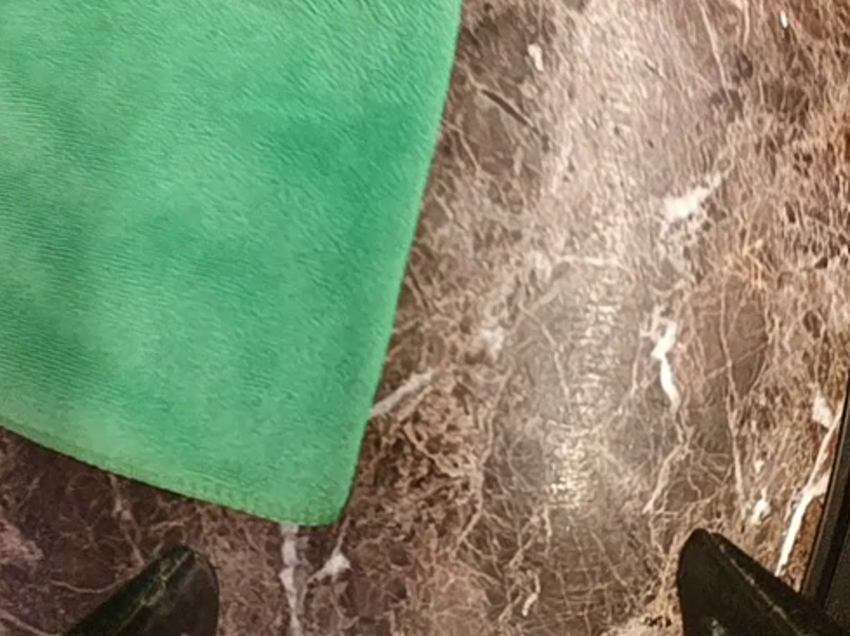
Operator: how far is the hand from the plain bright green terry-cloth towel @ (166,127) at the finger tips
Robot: 5.0 in
